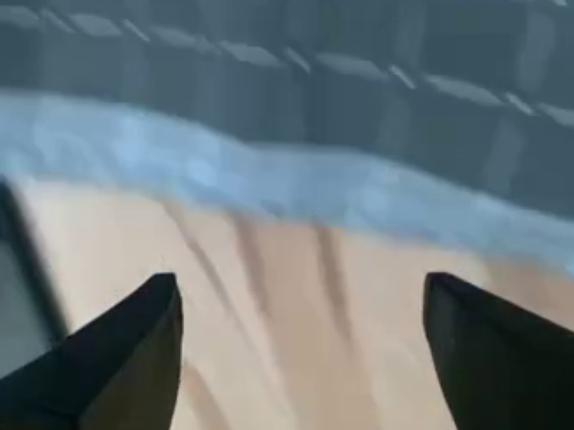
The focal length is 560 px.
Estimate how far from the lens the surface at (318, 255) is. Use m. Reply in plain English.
Estimated at 0.212 m.
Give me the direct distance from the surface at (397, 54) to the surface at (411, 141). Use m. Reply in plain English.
Approximately 0.029 m.
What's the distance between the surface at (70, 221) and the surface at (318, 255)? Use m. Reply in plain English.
Best guess: 0.109 m.
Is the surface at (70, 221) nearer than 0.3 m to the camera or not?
yes
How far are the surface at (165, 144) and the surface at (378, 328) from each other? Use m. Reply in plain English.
They're about 0.107 m apart.
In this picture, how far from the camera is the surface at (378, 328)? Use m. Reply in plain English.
I'd estimate 0.214 m.
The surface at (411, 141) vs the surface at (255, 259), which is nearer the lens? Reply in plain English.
That would be the surface at (411, 141).
